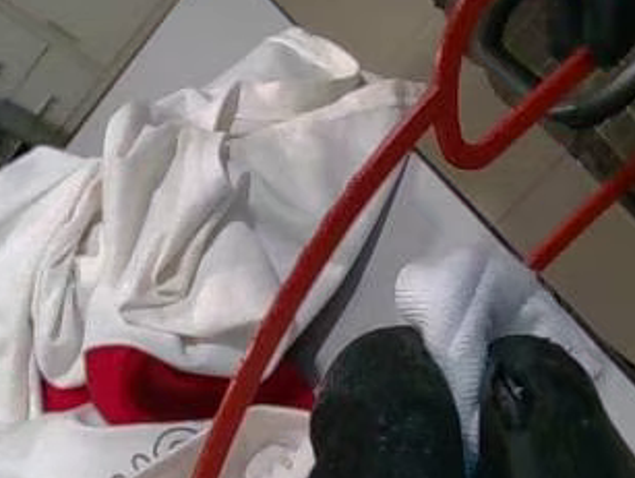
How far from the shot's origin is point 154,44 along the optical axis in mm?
643

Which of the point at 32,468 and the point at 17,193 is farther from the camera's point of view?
the point at 17,193

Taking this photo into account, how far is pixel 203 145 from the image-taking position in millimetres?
355

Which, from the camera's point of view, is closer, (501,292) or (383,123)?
(501,292)

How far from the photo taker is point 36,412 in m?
0.382

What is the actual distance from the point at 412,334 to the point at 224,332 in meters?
0.235

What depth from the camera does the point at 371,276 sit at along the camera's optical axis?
34.5 cm

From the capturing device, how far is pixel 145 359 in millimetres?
319

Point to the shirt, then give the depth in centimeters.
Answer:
(451, 292), 8.9 centimeters

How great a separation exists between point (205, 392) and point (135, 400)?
0.088ft

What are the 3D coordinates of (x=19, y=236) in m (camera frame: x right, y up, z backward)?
(-0.139, 0.000, -0.407)

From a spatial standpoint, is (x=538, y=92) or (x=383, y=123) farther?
(x=383, y=123)

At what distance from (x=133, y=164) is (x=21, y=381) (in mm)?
116

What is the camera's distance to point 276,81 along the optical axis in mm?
382

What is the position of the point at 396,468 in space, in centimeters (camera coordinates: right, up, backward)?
(0.6, -1.8, -6.5)

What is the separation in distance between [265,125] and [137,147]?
55 millimetres

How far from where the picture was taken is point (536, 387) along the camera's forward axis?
7.5 centimetres

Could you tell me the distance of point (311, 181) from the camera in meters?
0.345
